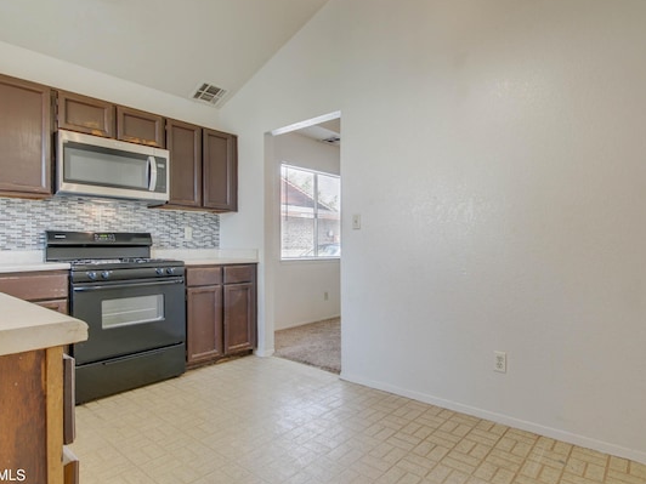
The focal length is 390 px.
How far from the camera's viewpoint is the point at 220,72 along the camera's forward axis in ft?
11.9

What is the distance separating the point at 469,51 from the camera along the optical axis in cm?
244

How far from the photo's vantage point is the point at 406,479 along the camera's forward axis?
1.77 metres

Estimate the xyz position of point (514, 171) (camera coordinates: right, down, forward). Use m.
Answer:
(1.12, -0.41, 2.28)

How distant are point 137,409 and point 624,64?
3403 mm

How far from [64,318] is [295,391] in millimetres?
2324

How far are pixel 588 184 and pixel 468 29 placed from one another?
121 centimetres

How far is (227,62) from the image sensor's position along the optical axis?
3.53m

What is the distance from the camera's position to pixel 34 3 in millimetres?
2583

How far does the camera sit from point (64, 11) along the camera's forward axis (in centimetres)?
269

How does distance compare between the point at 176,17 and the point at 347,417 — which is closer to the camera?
the point at 347,417

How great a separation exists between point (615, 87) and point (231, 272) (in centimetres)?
300

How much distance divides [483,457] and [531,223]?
1.27 meters

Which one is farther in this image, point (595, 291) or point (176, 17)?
point (176, 17)

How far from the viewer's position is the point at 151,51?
3.19 meters

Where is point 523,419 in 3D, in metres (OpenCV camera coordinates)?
(1.15, 1.02, 2.25)

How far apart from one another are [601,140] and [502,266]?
832 millimetres

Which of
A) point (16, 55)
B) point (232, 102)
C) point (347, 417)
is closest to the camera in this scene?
point (347, 417)

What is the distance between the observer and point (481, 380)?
2.41 m

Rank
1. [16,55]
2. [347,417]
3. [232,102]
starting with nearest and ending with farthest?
[347,417] → [16,55] → [232,102]

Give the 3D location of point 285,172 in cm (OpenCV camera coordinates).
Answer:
(-46, -87, 493)

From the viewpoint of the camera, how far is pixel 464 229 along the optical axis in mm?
2476

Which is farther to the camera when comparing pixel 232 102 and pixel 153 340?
pixel 232 102
